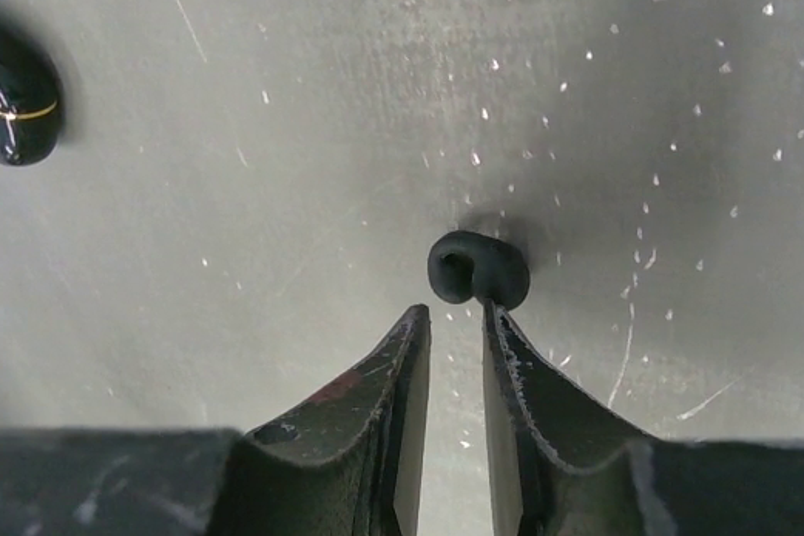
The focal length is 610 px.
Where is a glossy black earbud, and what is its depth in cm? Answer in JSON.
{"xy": [17, 85], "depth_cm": 18.9}
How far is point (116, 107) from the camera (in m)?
0.196
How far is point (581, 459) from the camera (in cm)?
6.4
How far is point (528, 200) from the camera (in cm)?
14.6
